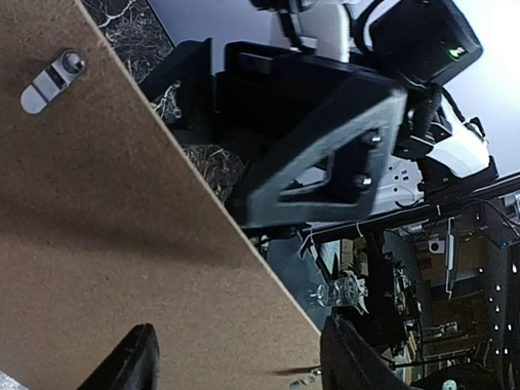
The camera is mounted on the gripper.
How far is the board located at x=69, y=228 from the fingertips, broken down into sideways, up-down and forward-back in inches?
2.2 in to the left, 0.9 in up and 0.8 in forward.
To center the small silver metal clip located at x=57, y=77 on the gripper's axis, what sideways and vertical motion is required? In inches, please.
Go 1.8 in to the left and 2.8 in up.
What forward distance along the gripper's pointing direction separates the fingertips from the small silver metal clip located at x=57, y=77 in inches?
Close to 0.7 in.
